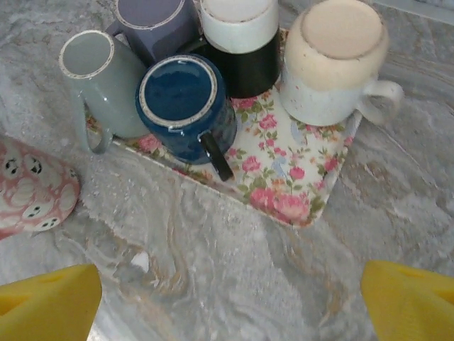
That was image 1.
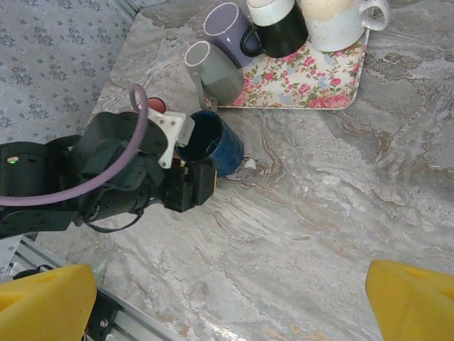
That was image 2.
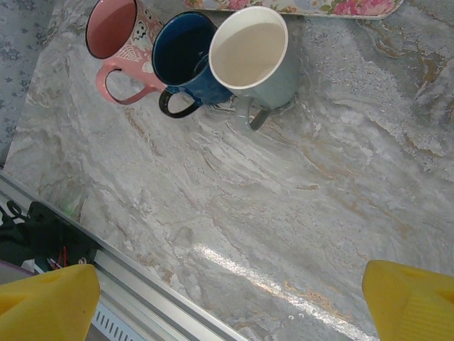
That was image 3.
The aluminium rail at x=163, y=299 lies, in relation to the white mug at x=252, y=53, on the left side of it in the image.
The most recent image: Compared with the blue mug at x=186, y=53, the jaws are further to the right in the image.
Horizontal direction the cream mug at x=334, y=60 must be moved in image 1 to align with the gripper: left.
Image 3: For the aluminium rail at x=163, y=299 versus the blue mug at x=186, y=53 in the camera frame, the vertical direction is down.
